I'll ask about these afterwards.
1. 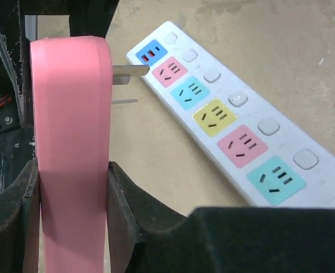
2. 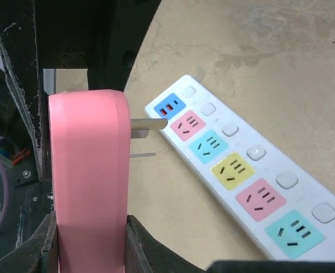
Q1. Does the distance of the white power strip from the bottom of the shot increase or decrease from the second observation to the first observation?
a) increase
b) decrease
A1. a

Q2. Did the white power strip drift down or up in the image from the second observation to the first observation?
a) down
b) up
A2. b

